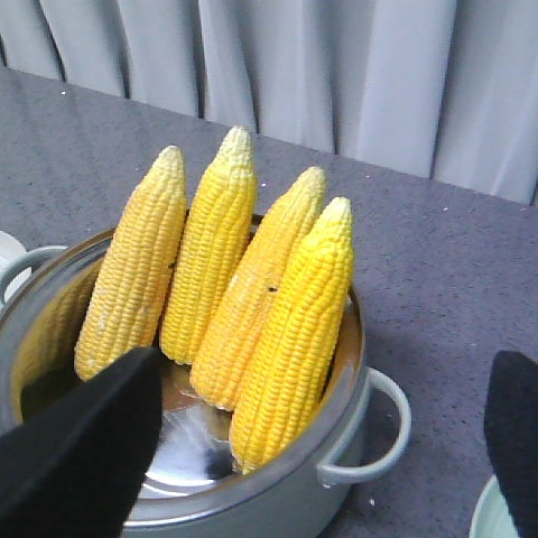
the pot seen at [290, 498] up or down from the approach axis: down
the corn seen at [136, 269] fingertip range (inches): 12
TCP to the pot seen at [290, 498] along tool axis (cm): 14
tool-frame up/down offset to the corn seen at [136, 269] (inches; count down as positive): 3
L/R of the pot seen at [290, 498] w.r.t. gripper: left
